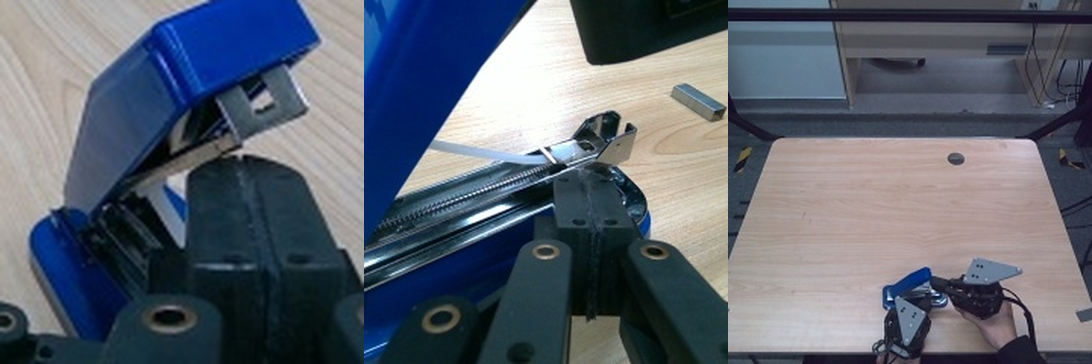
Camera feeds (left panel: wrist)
which nearer pixel (134, 274) vs pixel (277, 62)	Pixel (277, 62)
depth of the raised lid located at (186, 86)	8 cm
Euclidean pixel (16, 68)–the raised lid located at (186, 86)	24 cm
deeper object, pixel (16, 68) vs pixel (332, 159)	Pixel (16, 68)
